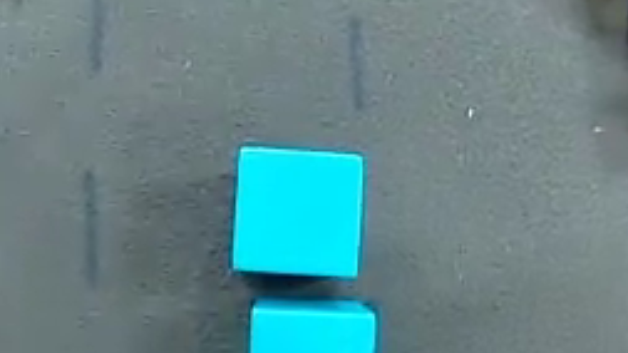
Prompt: Ignore everything else; how wide is the blue cube at (299,197)?
Response: 3.0 cm.

Prompt: Please report the distance between the lens and the blue cube at (299,197).
Response: 12.5 cm.

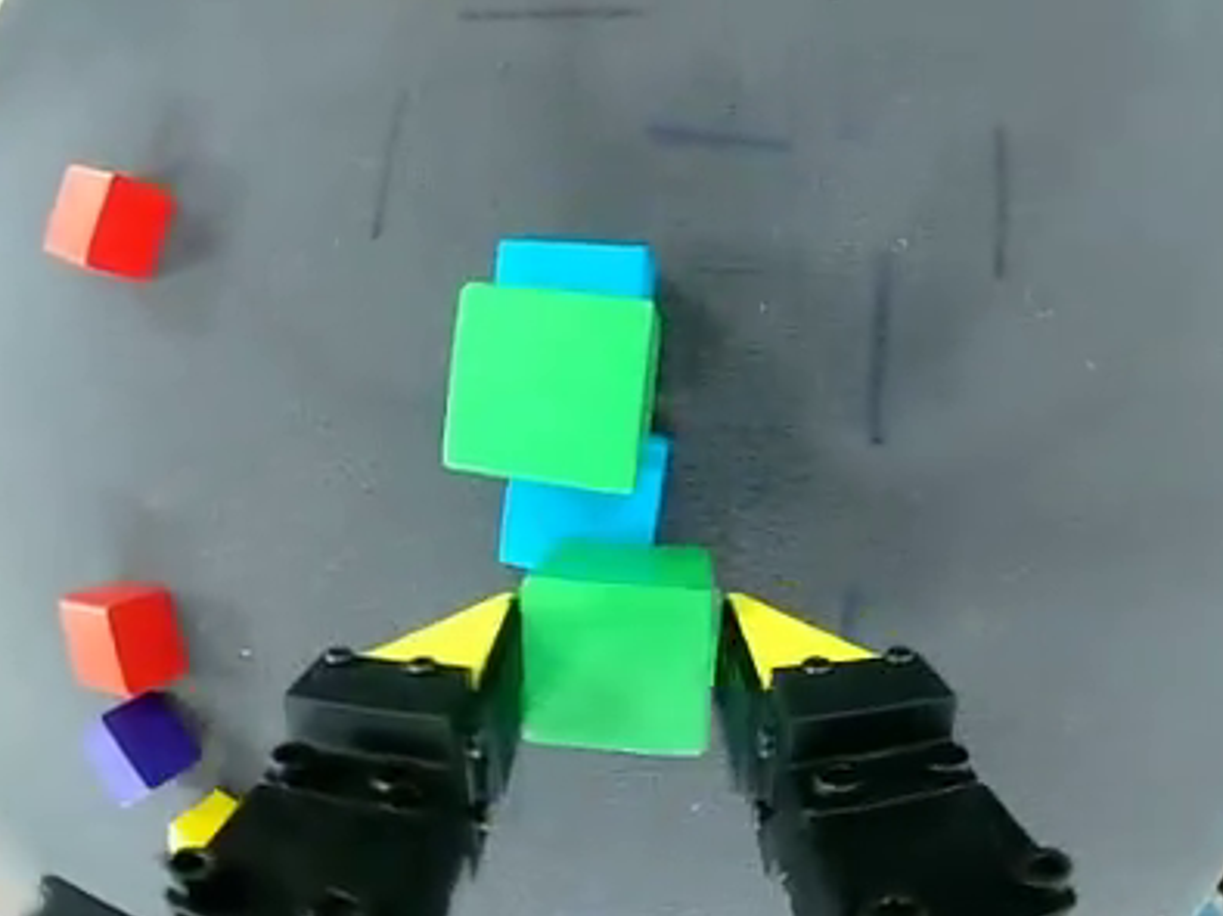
Prompt: Ignore everything else; how wide is the green cube at (550,364)?
Response: 3.0 cm.

Prompt: Please report the distance between the lens and the red cube at (110,218).
Response: 14.5 cm.

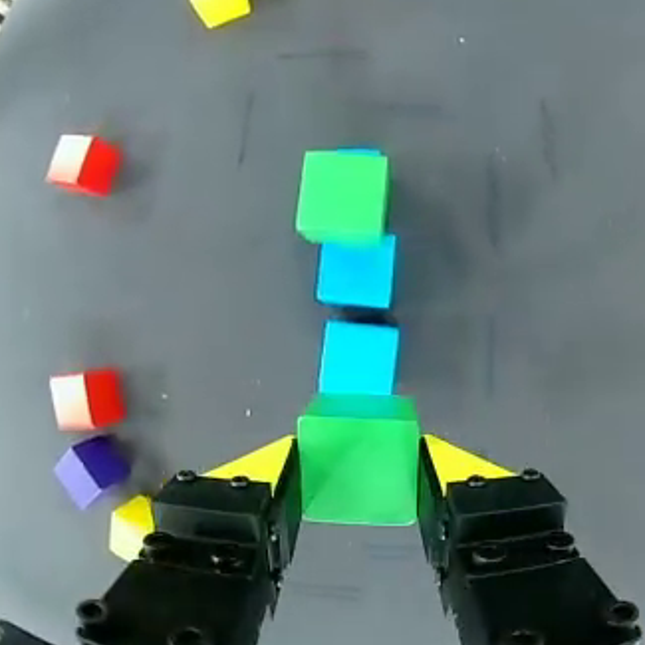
Prompt: Please report the distance between the lens and the blue cube at (358,352).
Response: 16.8 cm.

